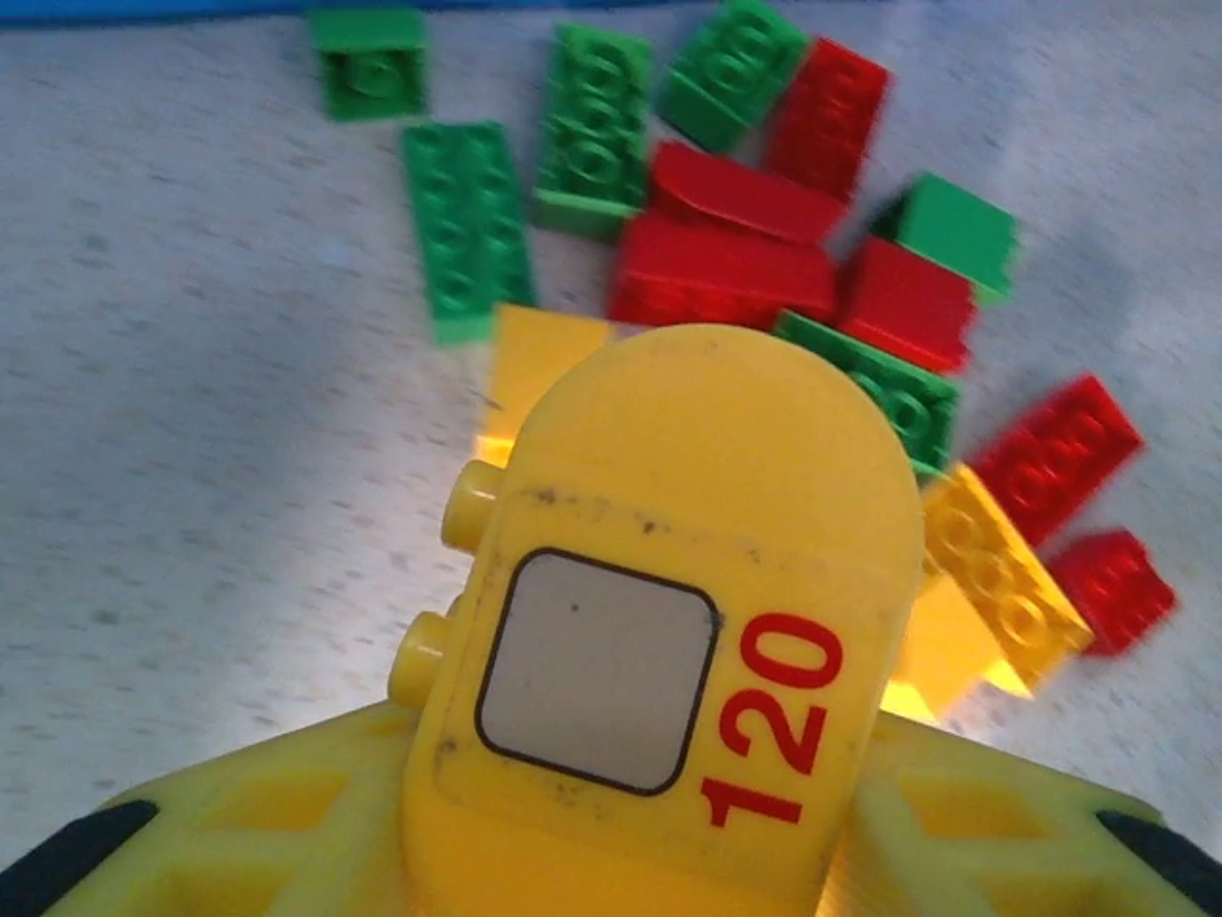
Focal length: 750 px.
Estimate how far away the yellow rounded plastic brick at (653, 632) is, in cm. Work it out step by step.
Physical size: about 4.0 cm
Endpoints: (458, 601), (889, 671)
Apparent size = sqrt((889 - 458)^2 + (671 - 601)^2) = 437 px
Distance from the camera = focal length * physical size / apparent size = 750 * 4.0 / 437 = 6.9 cm
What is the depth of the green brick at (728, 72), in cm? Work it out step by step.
Physical size: about 3.4 cm
Endpoints: (691, 42), (771, 106)
Apparent size = sqrt((771 - 691)^2 + (106 - 42)^2) = 102 px
Distance from the camera = focal length * physical size / apparent size = 750 * 3.4 / 102 = 25.0 cm
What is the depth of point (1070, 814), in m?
0.06
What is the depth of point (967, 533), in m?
0.23
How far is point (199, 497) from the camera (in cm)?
19.9
